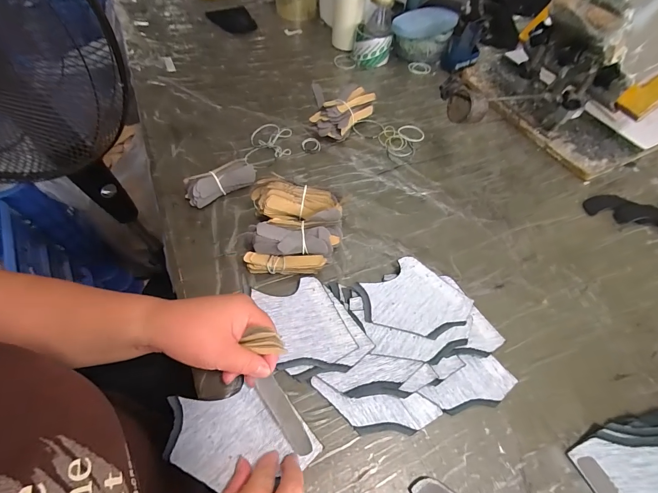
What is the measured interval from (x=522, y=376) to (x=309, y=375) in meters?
0.24

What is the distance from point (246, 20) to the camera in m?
0.80

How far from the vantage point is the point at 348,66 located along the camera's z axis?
73.4 centimetres

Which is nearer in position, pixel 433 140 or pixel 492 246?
pixel 492 246

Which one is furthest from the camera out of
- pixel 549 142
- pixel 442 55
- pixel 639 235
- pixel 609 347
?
pixel 442 55

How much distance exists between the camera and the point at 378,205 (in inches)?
19.38

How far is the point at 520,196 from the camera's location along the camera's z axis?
20.20 inches

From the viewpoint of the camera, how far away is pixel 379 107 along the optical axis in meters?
0.64

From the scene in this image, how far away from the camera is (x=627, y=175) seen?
1.780 ft

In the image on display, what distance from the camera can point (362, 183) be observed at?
20.11 inches

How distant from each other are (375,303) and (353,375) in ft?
0.28

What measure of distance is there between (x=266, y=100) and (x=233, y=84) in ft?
0.30

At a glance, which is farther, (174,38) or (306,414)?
(174,38)

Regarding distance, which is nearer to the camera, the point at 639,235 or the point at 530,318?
the point at 530,318

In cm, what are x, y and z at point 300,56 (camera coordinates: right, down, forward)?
(-6.5, -42.7, 71.8)

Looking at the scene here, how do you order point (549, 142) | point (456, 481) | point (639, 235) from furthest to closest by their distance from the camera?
point (549, 142) → point (639, 235) → point (456, 481)

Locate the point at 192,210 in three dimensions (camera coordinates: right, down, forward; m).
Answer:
(-0.195, -0.052, 0.462)

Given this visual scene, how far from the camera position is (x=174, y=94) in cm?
60.7

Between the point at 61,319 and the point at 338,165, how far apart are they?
0.40m

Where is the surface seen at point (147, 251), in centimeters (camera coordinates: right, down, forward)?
(-49.5, 1.5, 88.5)

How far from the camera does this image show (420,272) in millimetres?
415

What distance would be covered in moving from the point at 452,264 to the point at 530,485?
24.2 centimetres

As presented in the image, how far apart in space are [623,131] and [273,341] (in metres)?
0.71
